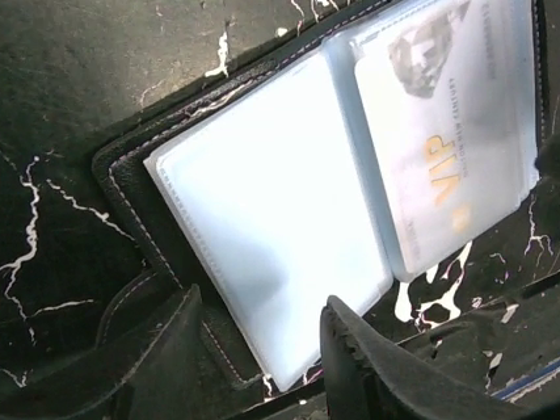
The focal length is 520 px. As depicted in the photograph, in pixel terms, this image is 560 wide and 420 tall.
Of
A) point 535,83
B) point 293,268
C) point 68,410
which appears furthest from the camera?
point 535,83

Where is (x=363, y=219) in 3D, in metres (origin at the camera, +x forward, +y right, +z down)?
(0.178, 0.029, 0.004)

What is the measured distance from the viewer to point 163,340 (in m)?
0.102

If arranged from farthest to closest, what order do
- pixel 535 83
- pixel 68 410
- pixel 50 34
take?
pixel 535 83
pixel 50 34
pixel 68 410

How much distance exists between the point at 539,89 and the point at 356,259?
0.095 metres

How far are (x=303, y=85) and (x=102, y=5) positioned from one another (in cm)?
5.6

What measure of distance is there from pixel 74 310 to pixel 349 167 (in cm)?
9.5

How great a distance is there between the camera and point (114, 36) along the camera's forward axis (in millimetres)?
129

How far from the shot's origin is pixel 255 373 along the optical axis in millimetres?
191

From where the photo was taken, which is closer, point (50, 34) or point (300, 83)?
point (50, 34)

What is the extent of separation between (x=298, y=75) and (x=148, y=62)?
41 mm

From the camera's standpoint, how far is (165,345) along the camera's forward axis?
10.2 cm

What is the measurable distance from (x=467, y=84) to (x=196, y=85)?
8.9cm

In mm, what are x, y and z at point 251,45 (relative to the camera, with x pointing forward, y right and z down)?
(146, -8, -46)

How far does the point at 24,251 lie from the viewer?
13.7cm

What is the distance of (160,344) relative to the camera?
100mm

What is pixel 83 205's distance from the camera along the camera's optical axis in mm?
140

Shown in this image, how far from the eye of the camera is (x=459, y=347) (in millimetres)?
257

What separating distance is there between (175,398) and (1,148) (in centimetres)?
7.4

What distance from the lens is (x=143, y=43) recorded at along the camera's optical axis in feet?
0.434

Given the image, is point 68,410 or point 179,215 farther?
point 179,215

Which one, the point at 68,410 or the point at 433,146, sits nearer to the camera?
the point at 68,410

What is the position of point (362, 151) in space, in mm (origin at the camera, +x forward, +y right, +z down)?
(164, 26, -18)
